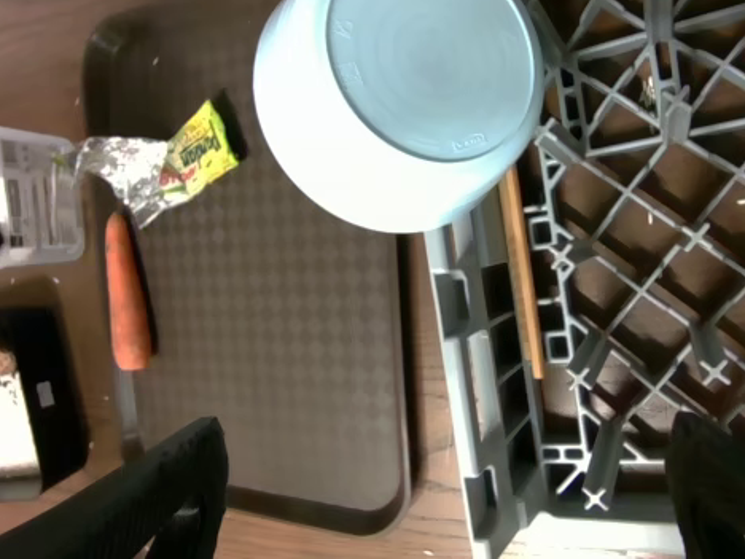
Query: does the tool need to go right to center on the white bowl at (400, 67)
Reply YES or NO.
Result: NO.
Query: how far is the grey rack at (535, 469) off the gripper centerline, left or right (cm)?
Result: 5.1 cm right.
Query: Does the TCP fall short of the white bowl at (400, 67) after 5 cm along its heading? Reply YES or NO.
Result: YES.
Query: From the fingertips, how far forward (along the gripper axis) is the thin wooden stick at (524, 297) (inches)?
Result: 7.4 in.
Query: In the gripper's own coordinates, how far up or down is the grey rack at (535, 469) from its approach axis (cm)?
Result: 16.3 cm down.
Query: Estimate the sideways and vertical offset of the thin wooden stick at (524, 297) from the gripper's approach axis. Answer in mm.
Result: 42 mm right, 64 mm down.
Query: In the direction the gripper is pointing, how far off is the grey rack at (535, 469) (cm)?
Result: 15.7 cm.
